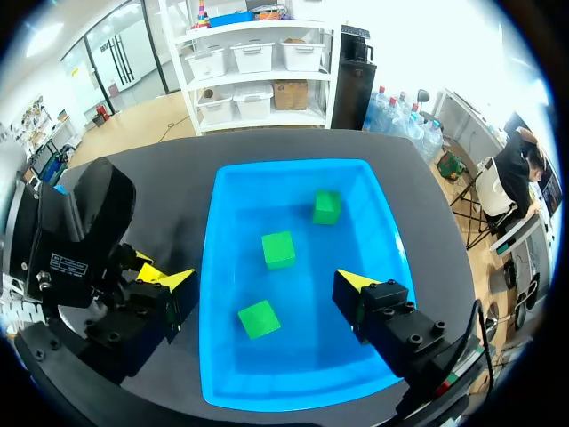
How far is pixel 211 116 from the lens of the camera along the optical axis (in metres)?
1.334

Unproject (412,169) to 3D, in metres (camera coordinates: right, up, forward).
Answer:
(0.264, 0.073, 0.282)

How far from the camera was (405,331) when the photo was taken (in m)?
0.043

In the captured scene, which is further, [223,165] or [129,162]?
[129,162]

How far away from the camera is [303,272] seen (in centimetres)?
19.8

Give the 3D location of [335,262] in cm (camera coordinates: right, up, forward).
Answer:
(7.1, -6.3, 20.1)

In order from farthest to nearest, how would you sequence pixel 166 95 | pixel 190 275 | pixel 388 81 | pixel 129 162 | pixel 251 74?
pixel 166 95, pixel 388 81, pixel 251 74, pixel 129 162, pixel 190 275

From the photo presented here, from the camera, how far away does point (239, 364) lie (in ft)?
0.469

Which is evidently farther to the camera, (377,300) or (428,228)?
(428,228)

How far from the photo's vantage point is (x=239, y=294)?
0.187 m

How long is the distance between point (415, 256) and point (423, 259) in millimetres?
16

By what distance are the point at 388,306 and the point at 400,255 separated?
91 millimetres

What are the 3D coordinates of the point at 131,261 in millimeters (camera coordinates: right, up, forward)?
(-172, -66, 173)

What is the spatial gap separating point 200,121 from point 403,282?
67.09 inches

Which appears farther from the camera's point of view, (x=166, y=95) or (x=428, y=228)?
(x=166, y=95)

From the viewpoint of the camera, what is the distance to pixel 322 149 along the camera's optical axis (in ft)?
1.023

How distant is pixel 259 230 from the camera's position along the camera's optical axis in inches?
8.95

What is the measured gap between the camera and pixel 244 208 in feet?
0.791

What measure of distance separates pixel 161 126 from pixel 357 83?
2.154 meters

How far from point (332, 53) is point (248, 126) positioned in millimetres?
887

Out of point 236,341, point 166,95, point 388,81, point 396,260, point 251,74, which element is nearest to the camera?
point 396,260

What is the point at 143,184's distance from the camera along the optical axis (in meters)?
0.294

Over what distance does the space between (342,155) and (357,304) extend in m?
0.276
